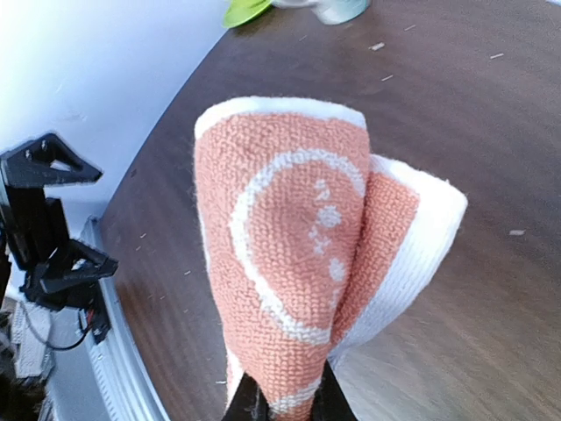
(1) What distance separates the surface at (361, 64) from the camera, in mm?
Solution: About 308 mm.
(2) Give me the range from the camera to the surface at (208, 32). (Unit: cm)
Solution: About 53.7 cm.
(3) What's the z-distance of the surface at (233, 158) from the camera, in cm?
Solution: About 7.3 cm.
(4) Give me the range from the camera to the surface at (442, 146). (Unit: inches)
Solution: About 9.1 in.
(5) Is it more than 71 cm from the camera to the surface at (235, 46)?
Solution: Nope.
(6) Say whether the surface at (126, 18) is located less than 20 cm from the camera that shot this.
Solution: Nope.
